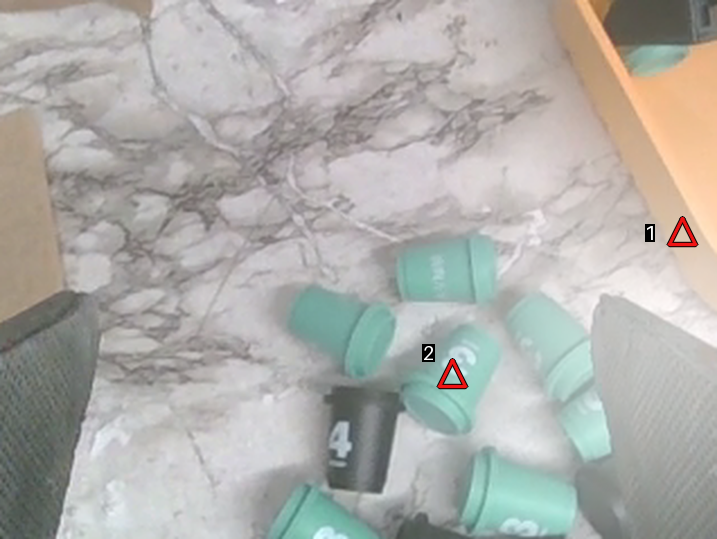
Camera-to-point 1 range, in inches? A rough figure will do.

15in.

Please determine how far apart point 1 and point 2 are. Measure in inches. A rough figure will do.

5in.

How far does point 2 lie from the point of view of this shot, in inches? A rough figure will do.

15in.

